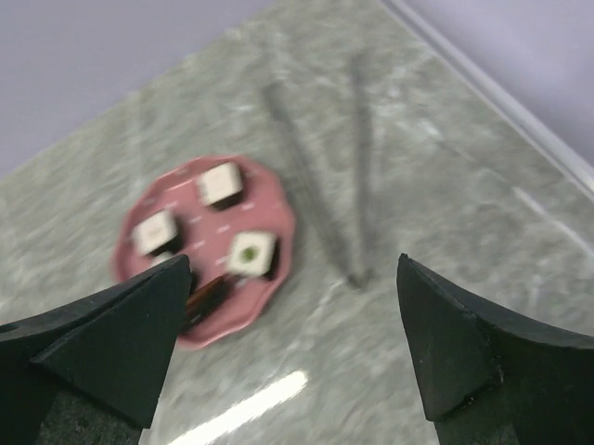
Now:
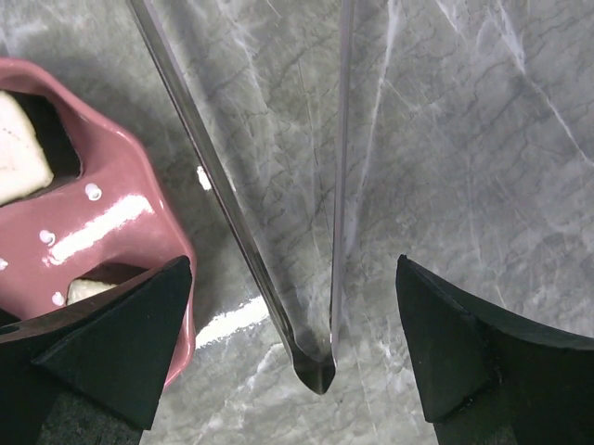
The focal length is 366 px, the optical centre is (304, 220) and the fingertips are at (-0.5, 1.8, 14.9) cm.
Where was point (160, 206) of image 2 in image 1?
[280, 205]
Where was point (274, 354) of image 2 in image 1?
[333, 291]
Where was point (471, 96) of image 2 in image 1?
[418, 151]
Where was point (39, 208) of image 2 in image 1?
[225, 214]
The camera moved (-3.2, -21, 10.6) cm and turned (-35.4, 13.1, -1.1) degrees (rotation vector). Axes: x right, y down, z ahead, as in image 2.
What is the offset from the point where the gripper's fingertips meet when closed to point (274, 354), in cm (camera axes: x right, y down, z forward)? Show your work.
Same point in image 1: (333, 291)
Lens distortion: small
Without the rotation = (333, 291) rotated by (35.4, -13.1, 1.1) degrees = (246, 52)
Parallax in y = 52 - 354 = -302 px
Pixels from centre = 52 - 220 = -168 px
Depth = (focal length × move down - pixels from centre × move ahead) / parallax = (366 × (-21) - (-168) × 10.6) / (-302) = (-7686 - (-1780.8)) / (-302) = -5905.2 / (-302) = 19.6 cm
Right of the camera = (x - centre x) × depth / focal length = (274 - 304) × 19.6 / 366 = -1.6 cm
Down from the camera = (y - centre y) × depth / focal length = (354 - 220) × 19.6 / 366 = 7.2 cm
From the fingertips = (right, down, depth) - fingertips = (-1.6, 7.2, 19.6) - (-0.5, 1.8, 14.9) = (-1.1, 5.4, 4.7) cm
Is that point where the fingertips would close? no
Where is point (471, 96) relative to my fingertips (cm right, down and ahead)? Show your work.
Same point in image 1: (418, 151)
Lens distortion: small
Without the rotation = (418, 151) rotated by (35.4, -13.1, 1.1) degrees = (359, -143)
Parallax in y = -143 - 96 = -239 px
Pixels from centre = -143 - 220 = -363 px
Depth = (focal length × move down - pixels from centre × move ahead) / parallax = (366 × (-21) - (-363) × 10.6) / (-239) = (-7686 - (-3847.8)) / (-239) = -3838.2 / (-239) = 16.1 cm
Right of the camera ≈ 7.5 cm
Down from the camera ≈ -5.5 cm
From the fingertips = (right, down, depth) - fingertips = (7.5, -5.5, 16.1) - (-0.5, 1.8, 14.9) = (8.0, -7.3, 1.2) cm
Is that point where the fingertips would close? no
